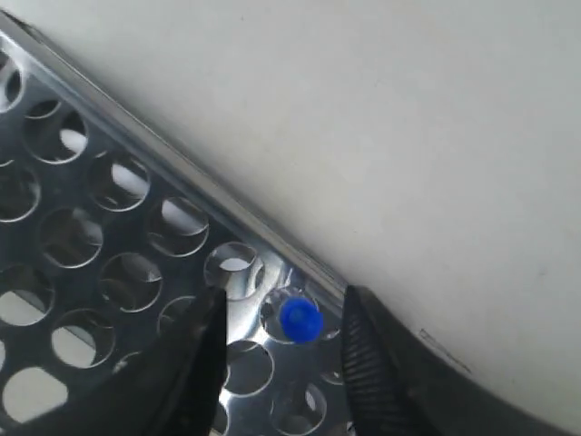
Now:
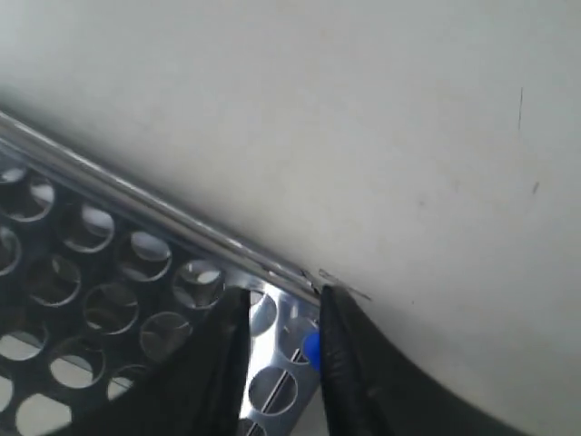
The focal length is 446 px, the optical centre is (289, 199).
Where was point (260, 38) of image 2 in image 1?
[402, 71]
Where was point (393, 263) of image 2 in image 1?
[500, 334]
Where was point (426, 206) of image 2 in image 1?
[546, 278]
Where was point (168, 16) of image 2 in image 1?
[311, 35]
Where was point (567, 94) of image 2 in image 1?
out of view
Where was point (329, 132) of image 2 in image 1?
[457, 182]
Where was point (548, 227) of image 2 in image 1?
out of view
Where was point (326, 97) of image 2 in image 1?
[460, 144]
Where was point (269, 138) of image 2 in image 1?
[392, 179]
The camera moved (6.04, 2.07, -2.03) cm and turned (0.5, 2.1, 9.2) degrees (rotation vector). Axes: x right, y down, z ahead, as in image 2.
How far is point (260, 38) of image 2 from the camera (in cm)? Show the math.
In image 1: (402, 71)
Lens distortion: small
With the camera's turn undone = (402, 71) rotated by (-0.5, -2.1, -9.2) degrees = (363, 61)
Parallax in x = 363 - 260 = 103 px
Pixels from centre = 363 - 289 = 74 px
Depth = (focal length * move right - pixels from centre * move ahead) / parallax = (446 * 6.04 - 74 * (-2.03)) / 103 = (2693.84 - (-150.22)) / 103 = 2844.06 / 103 = 27.6 cm
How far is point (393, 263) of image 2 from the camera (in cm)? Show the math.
In image 1: (500, 334)
Lens distortion: small
With the camera's turn undone = (500, 334) rotated by (-0.5, -2.1, -9.2) degrees = (500, 302)
Parallax in x = 500 - 393 = 107 px
Pixels from centre = 500 - 289 = 211 px
Depth = (focal length * move right - pixels from centre * move ahead) / parallax = (446 * 6.04 - 211 * (-2.03)) / 107 = (2693.84 - (-428.33)) / 107 = 3122.17 / 107 = 29.2 cm
